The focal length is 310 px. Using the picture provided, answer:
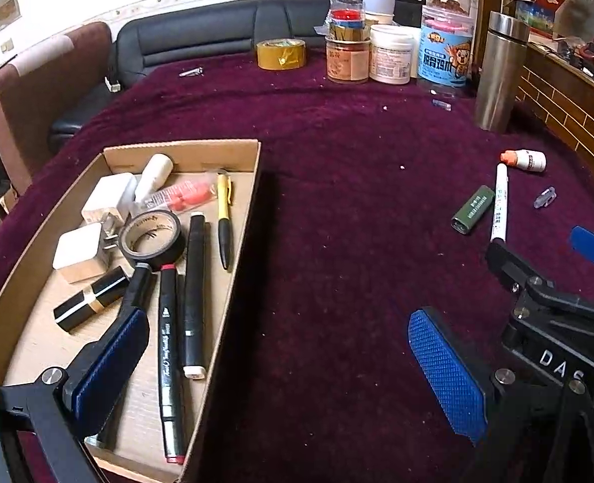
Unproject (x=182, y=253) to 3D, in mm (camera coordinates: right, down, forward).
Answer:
(-93, 11, 238)

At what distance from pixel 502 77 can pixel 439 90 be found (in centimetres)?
14.7

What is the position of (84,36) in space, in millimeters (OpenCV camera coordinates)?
(-1106, -1068, 1056)

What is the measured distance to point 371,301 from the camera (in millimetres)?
214

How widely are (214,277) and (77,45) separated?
64.90 inches

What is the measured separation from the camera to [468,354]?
0.078 metres

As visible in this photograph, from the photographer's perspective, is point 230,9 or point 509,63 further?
point 230,9

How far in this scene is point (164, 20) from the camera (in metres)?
1.168

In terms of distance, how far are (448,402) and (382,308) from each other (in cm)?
13.3

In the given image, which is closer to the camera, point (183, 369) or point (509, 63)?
point (183, 369)

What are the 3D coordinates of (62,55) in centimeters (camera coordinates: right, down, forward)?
(-110.4, -86.9, 93.4)

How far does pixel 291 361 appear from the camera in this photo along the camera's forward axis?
18.5 centimetres

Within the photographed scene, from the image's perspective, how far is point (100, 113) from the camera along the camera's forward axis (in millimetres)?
455

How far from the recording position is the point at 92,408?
0.061 m

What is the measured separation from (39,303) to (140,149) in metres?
0.198

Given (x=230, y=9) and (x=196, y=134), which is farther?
(x=230, y=9)

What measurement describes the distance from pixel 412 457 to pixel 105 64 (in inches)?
76.89

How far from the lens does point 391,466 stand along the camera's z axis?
0.137m

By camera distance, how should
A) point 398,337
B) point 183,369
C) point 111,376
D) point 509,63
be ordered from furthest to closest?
point 509,63
point 398,337
point 183,369
point 111,376

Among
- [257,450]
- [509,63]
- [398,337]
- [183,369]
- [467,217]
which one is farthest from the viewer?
[509,63]

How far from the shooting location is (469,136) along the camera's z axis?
37.2 centimetres

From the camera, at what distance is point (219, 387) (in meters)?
0.172

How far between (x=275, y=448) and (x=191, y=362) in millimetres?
72
